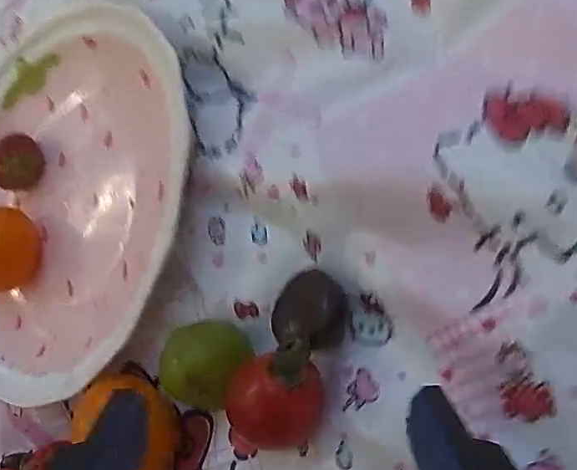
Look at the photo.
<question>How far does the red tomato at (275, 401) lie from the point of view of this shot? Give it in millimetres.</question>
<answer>approximately 141 mm</answer>
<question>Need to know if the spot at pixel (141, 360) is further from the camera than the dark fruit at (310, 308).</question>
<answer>yes</answer>
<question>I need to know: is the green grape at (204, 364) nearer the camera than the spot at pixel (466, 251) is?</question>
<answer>no</answer>
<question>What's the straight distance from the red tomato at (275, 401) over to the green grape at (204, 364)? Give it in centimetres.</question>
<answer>approximately 3.1 cm</answer>
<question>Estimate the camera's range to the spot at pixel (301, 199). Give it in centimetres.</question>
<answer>approximately 16.2 cm</answer>
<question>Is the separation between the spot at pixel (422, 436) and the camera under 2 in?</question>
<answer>no</answer>
